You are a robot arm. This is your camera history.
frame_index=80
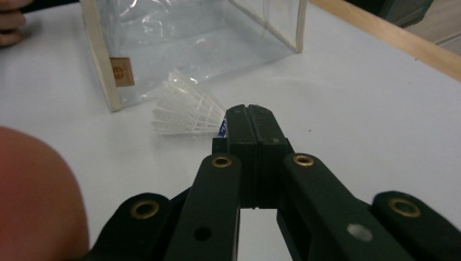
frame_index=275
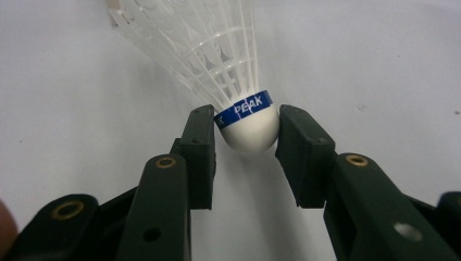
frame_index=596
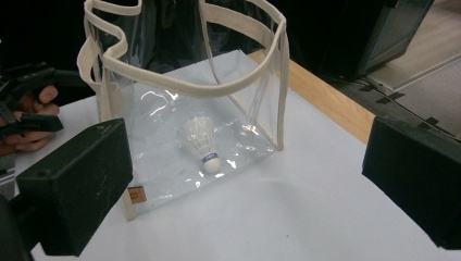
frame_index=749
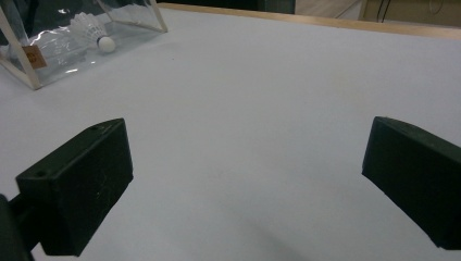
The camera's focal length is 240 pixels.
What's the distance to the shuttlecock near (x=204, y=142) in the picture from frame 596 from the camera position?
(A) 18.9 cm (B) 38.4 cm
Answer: B
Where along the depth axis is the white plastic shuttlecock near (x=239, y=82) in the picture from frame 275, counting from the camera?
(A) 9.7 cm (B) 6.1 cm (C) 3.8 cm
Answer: A
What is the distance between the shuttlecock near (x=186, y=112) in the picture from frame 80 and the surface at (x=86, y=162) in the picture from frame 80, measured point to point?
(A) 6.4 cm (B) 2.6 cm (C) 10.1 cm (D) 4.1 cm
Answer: C
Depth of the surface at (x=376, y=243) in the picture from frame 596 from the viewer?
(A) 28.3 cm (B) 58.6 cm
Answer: A
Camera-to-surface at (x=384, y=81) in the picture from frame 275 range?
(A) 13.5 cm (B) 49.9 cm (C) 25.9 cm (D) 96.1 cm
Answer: A
